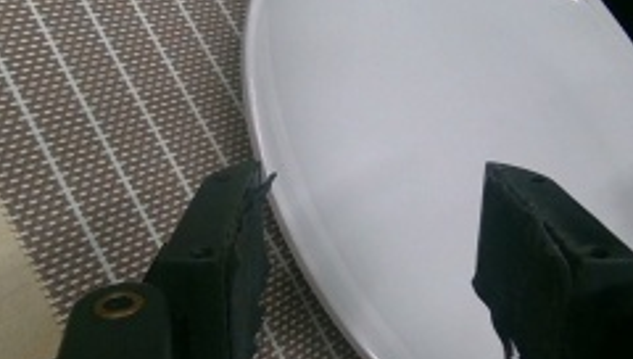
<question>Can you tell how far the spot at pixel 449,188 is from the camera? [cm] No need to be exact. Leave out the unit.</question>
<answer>18</answer>
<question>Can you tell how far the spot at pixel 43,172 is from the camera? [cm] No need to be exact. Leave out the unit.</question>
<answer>13</answer>
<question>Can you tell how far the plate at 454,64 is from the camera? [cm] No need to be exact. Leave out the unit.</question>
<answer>20</answer>
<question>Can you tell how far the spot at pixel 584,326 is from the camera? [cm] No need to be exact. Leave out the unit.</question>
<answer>7</answer>
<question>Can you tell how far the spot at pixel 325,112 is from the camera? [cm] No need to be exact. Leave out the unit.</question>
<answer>16</answer>
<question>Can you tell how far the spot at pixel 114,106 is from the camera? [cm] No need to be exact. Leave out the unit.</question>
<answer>14</answer>
